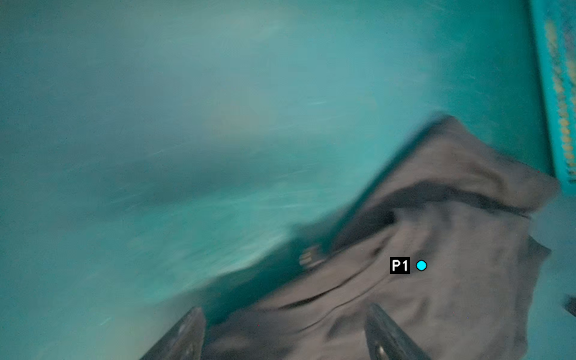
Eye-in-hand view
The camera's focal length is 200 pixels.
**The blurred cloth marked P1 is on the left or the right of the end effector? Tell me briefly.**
Right, I think.

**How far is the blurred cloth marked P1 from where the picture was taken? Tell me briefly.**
19.4 centimetres or so.

